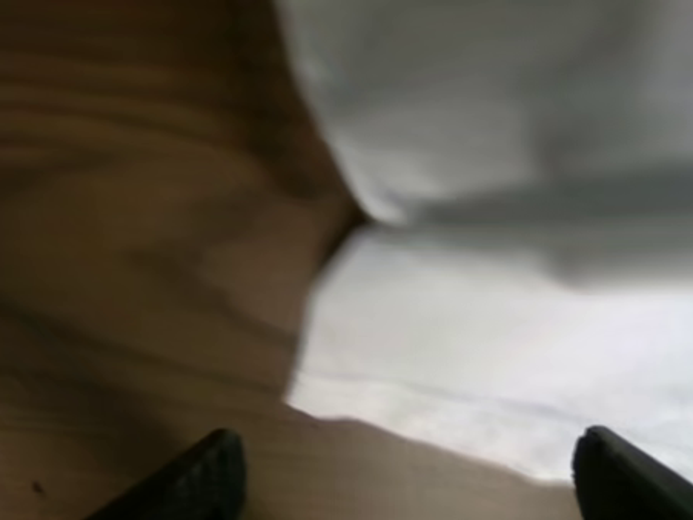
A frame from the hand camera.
Query: For the fingertips to meet the white cloth located at x=616, y=159, what sideways, vertical and forward/back shift is required? No need to be exact.
Result: right 5 centimetres; up 4 centimetres; forward 6 centimetres
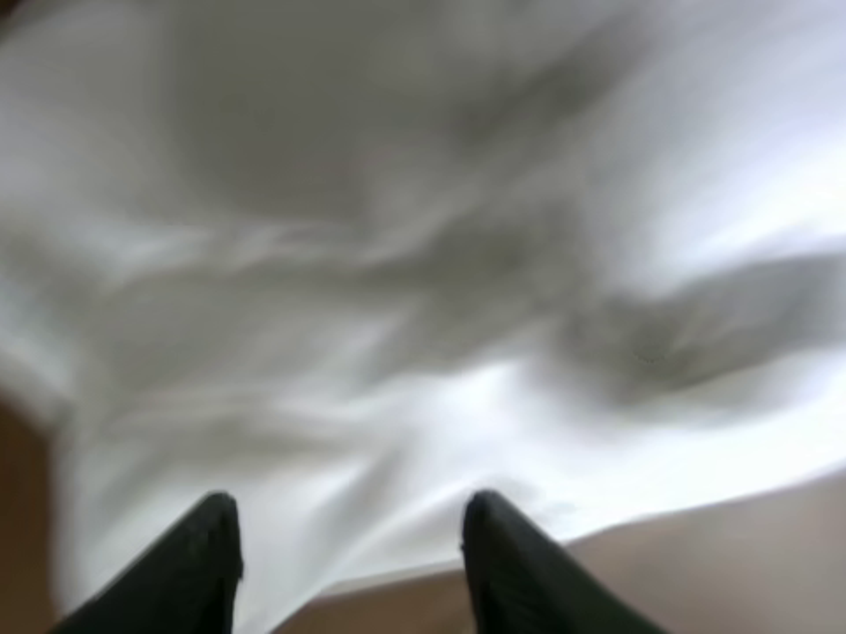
Query: For the fingertips to meet the white fabric located at x=378, y=256, what sideways, vertical and forward/back shift is required? No need to be exact.
Result: right 1 centimetre; up 2 centimetres; forward 7 centimetres
